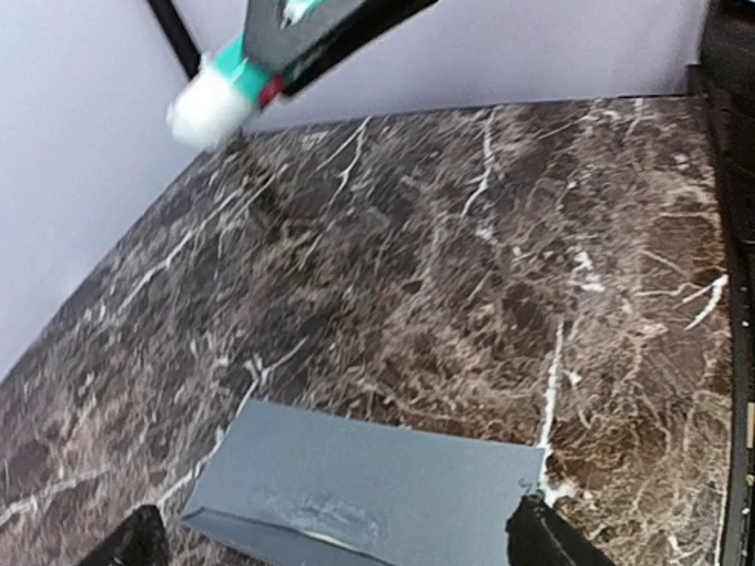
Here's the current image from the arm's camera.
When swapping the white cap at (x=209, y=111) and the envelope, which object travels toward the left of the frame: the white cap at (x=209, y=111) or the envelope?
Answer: The envelope.
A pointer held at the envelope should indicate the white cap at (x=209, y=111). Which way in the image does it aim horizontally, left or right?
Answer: Left.
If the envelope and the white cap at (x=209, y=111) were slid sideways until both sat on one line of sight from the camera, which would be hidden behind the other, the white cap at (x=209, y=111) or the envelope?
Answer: The envelope.
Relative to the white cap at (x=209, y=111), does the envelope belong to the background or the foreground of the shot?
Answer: The background.
